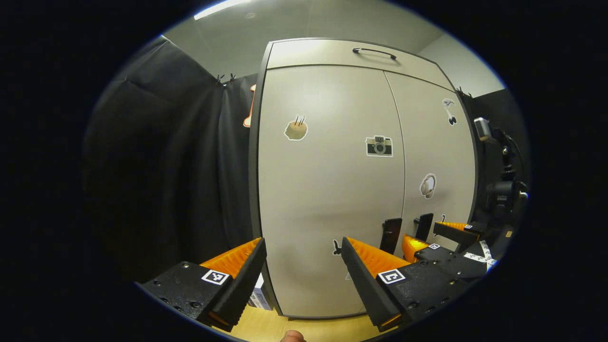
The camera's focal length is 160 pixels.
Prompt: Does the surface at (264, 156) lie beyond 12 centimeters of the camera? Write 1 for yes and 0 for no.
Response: 1

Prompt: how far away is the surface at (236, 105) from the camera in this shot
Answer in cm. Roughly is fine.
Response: 61 centimeters

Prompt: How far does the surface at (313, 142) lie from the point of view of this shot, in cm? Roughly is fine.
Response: 24 centimeters

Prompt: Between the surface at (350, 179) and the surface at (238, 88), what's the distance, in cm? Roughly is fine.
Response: 75 centimeters

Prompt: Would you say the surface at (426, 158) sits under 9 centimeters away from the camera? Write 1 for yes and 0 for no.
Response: 0

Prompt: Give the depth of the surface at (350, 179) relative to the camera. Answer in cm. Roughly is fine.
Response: 23 centimeters

